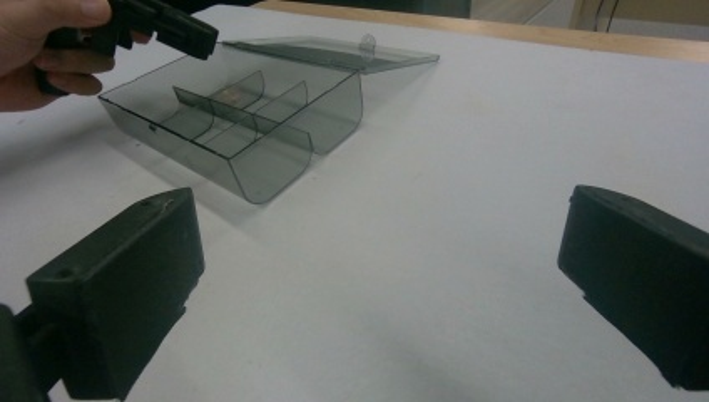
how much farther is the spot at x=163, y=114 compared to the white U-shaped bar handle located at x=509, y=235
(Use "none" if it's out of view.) none
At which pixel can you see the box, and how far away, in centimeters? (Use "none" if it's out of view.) x=243, y=118, 28.9 centimeters
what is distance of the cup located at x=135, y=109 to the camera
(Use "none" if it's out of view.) none
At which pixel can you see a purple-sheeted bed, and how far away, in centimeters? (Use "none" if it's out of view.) none
